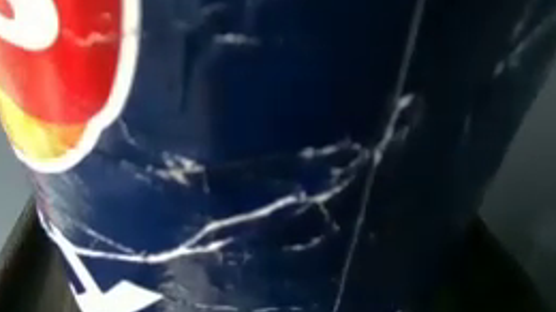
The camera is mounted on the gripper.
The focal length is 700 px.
<question>Find which of the spot at pixel (253, 231) and the spot at pixel (548, 208) lies farther from the camera.</question>
<answer>The spot at pixel (548, 208).</answer>
<question>Estimate the distance that separates the spot at pixel (253, 231) and the blue can at (368, 95).</question>
<answer>18 millimetres.</answer>
<question>What's the straight distance from the spot at pixel (270, 278) over to the spot at pixel (548, 208)?</question>
<answer>196 millimetres.</answer>
<question>How far does the spot at pixel (392, 178) lie from the point of view of this shot?</question>
<answer>64 millimetres.</answer>
